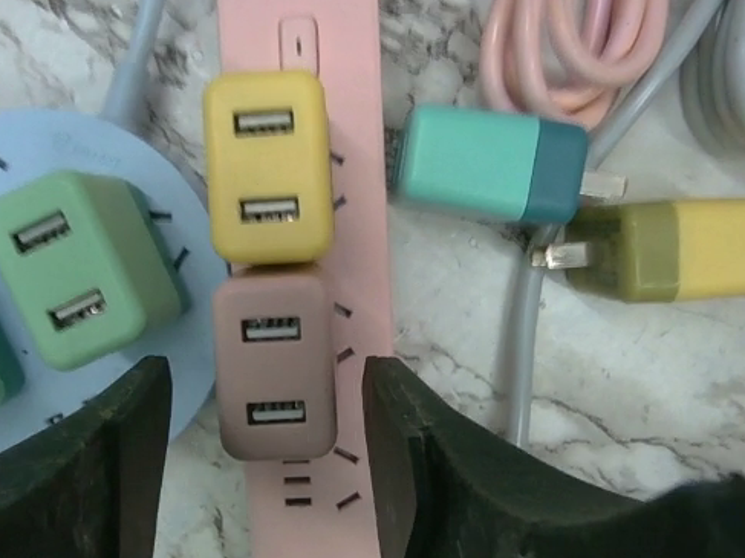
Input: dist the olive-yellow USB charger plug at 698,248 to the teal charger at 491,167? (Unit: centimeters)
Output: Just about 5.7 cm.
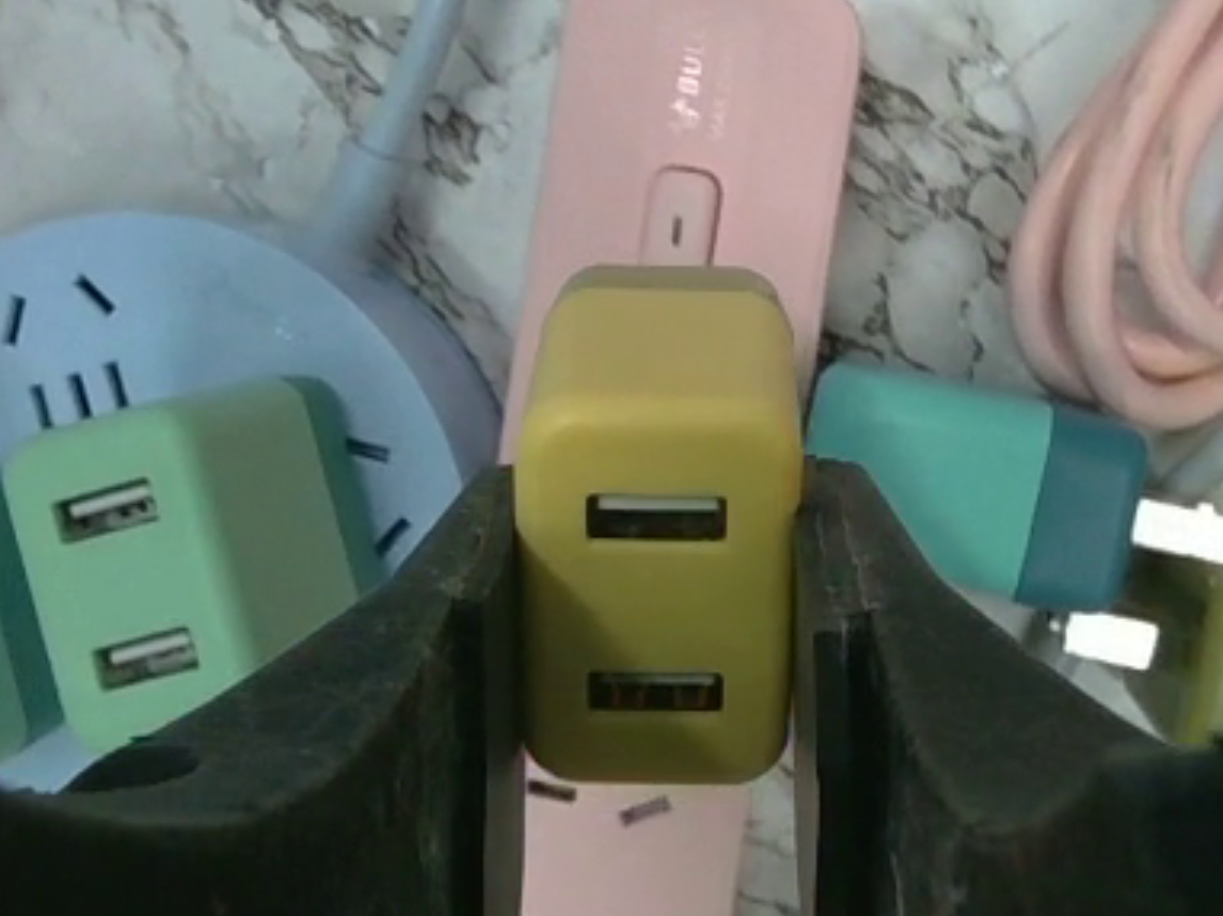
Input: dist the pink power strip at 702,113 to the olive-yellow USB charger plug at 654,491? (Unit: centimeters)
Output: Just about 9.0 cm.
